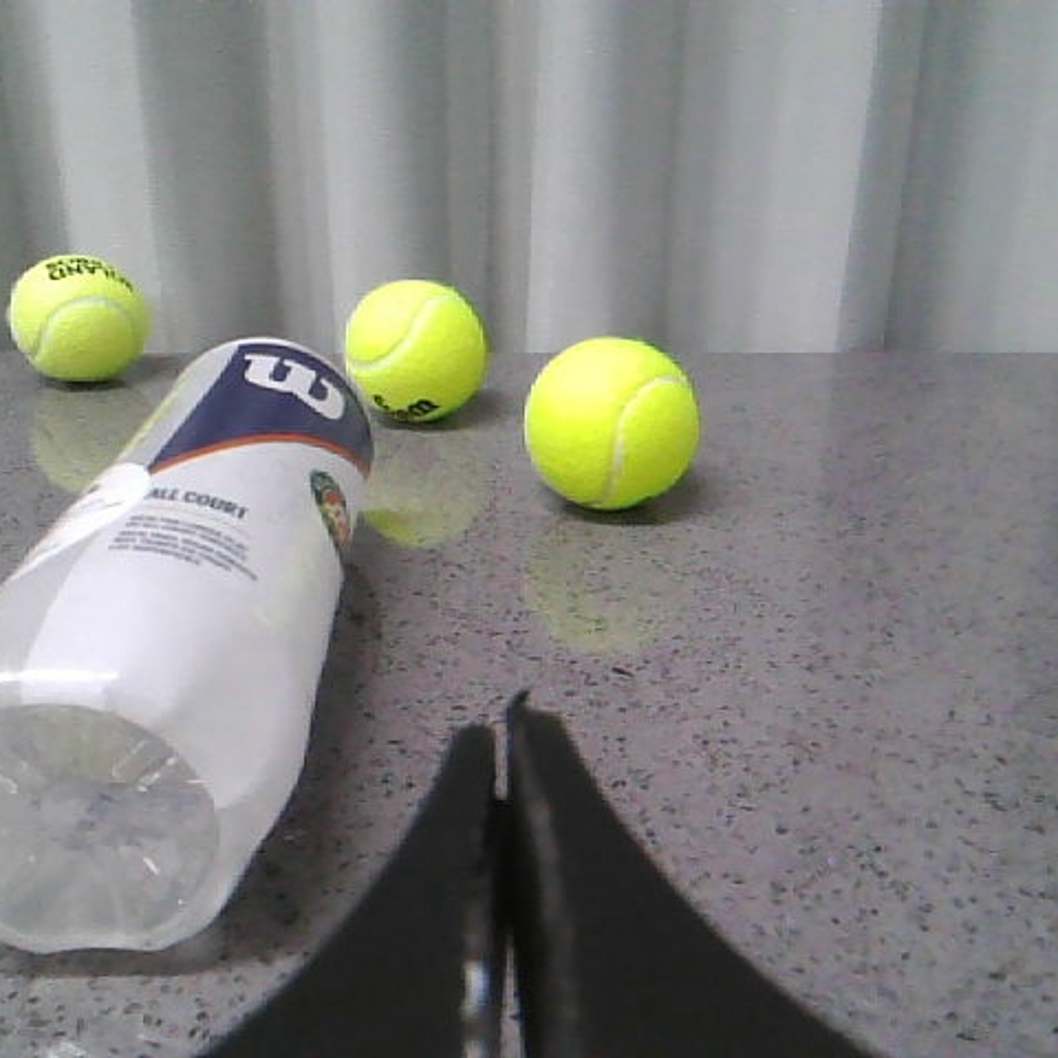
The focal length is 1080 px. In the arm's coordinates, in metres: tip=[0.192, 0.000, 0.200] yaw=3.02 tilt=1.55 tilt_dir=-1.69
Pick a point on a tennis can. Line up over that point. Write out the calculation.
Tennis can: pixel (155, 638)
Spot straight below the gripper: below the image
Gap right in the image ≈ -0.067 m
Gap up in the image ≈ 0.082 m
Image right, in the arm's axes = (cos(yaw), sin(yaw)) = (cos(3.02), sin(3.02)) = (-0.993, 0.121)
Image up, in the arm's axes = (-sin(yaw), cos(yaw)) = (-0.121, -0.993)
Move = gap right · image right + gap up · image up = -0.067 · (-0.993, 0.121) + 0.082 · (-0.121, -0.993) = (0.057, -0.090) m
New position = tip + move = (0.192, 0.000) + (0.057, -0.090) = (0.249, -0.090) m
Distance to move = √(0.057² + (-0.090)²) = 0.107 m
Already lined up (within 0.02 m)? 0.107 ≥ 0.02, so no
